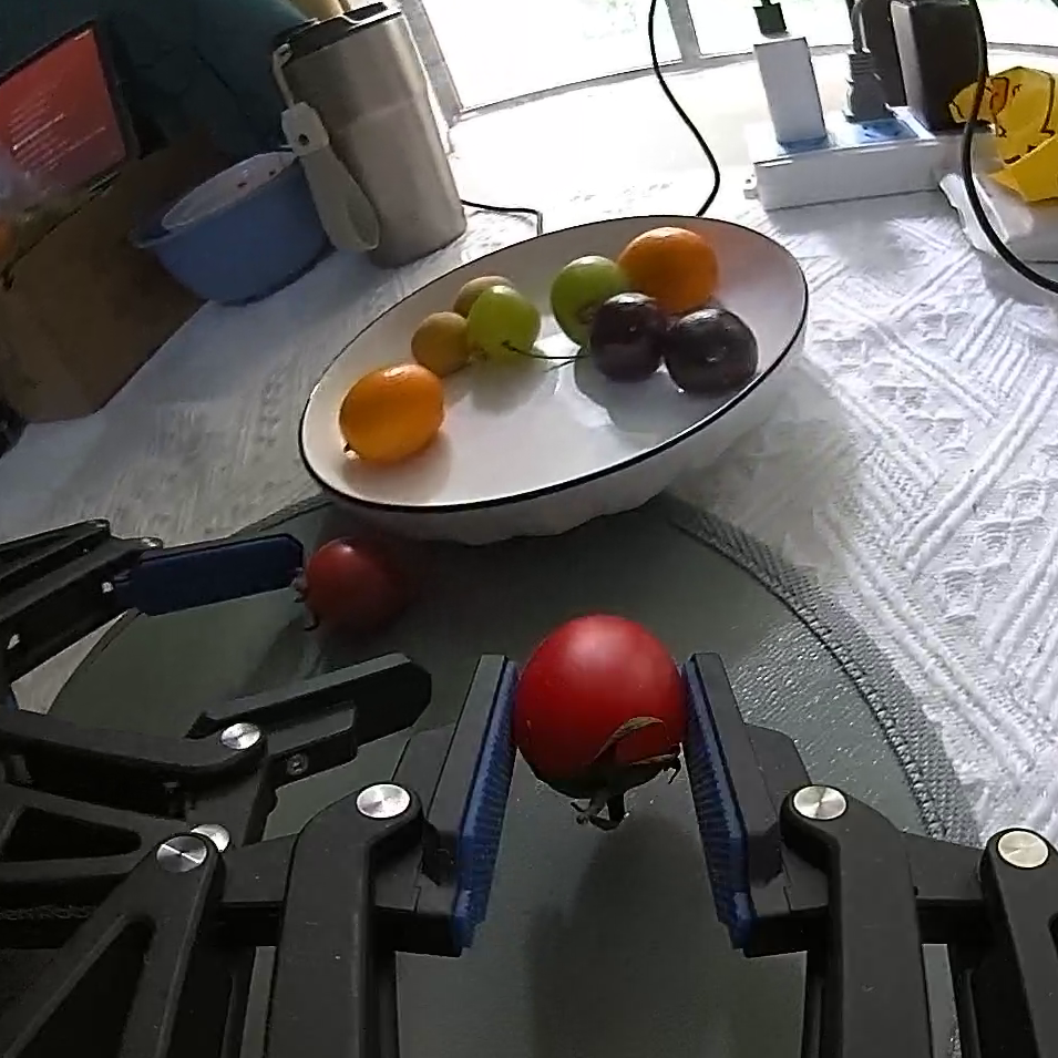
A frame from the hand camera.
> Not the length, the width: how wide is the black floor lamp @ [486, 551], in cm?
No black floor lamp in view, so I can't say.
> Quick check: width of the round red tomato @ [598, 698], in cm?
approx. 3.1 cm
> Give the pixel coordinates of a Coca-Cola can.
I can't tell, because I don't see any Coca-Cola can.
